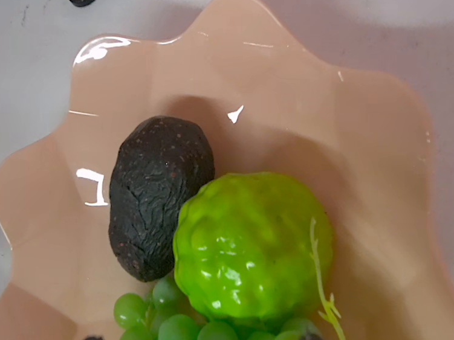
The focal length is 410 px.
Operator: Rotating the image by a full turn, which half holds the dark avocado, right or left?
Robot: left
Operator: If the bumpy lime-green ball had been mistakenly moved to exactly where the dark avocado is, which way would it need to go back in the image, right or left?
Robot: right
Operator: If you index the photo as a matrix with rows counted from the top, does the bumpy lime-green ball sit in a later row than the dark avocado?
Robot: yes
